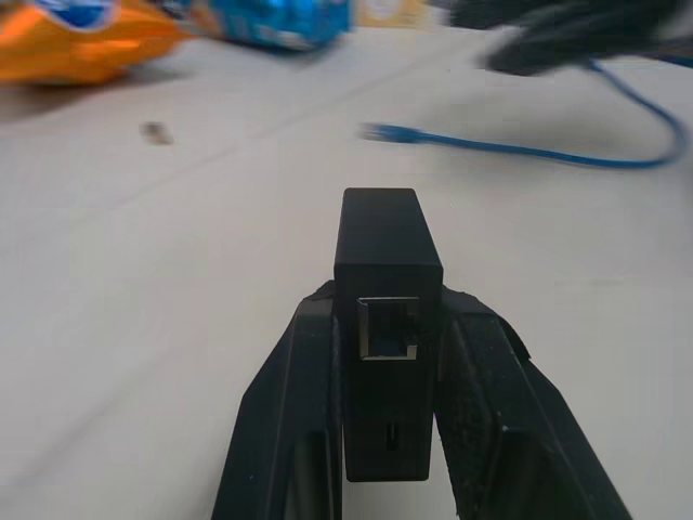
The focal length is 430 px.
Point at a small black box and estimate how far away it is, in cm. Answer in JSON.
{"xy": [388, 270], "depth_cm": 7.8}
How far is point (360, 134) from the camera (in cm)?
30.5
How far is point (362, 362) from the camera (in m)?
0.08
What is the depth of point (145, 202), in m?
0.23
